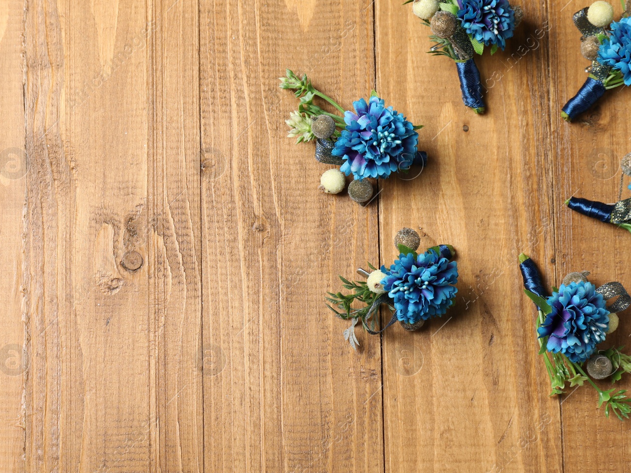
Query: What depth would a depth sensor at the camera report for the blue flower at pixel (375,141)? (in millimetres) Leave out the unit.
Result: 479
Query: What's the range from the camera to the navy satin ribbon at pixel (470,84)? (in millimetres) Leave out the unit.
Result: 512
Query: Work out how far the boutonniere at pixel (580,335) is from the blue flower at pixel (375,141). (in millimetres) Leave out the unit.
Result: 168
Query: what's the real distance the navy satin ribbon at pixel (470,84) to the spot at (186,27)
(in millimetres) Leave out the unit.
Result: 190
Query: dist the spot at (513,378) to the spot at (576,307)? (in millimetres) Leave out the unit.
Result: 72
